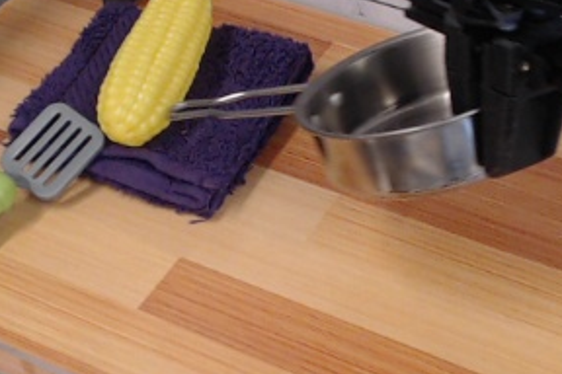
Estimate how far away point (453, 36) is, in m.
0.378
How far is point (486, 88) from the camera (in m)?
0.389
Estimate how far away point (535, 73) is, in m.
0.362
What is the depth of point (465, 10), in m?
0.377
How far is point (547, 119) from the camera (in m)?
0.389
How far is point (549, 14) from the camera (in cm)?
36.3
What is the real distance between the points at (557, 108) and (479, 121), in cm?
2.6
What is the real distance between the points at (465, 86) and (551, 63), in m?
0.034
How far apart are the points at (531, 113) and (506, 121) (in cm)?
1.5
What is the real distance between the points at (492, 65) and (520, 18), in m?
0.027
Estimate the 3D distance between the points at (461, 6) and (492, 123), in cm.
3.9
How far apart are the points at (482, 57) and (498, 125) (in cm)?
2.4
